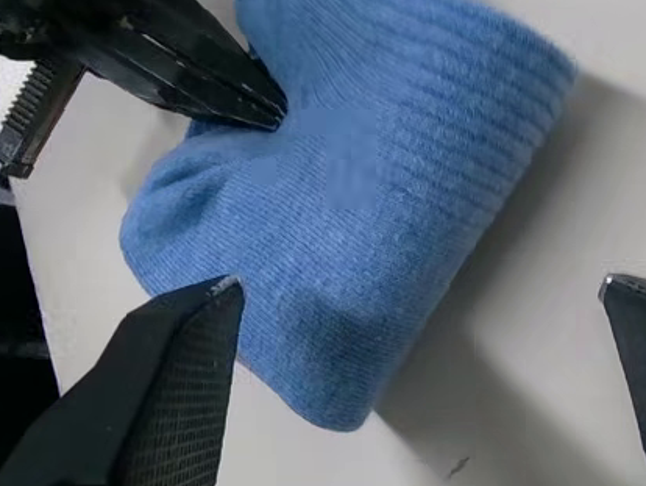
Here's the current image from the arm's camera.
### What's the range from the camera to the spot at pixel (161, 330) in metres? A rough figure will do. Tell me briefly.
The spot at pixel (161, 330) sits 0.08 meters from the camera.

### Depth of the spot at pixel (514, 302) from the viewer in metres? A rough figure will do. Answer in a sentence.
In this image, the depth of the spot at pixel (514, 302) is roughly 0.11 meters.

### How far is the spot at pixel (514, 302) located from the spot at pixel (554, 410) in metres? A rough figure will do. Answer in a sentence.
The real-world distance between the spot at pixel (514, 302) and the spot at pixel (554, 410) is approximately 0.02 meters.

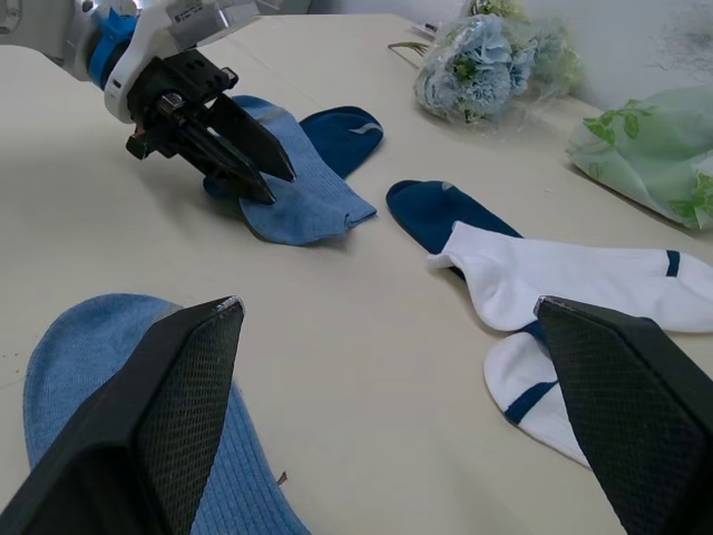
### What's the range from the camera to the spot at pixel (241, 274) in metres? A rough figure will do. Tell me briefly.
The spot at pixel (241, 274) sits 0.27 meters from the camera.

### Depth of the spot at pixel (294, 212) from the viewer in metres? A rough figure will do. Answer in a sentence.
In this image, the depth of the spot at pixel (294, 212) is roughly 0.30 meters.

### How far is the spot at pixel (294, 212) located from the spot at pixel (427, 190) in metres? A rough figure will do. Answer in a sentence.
The real-world distance between the spot at pixel (294, 212) and the spot at pixel (427, 190) is approximately 0.11 meters.

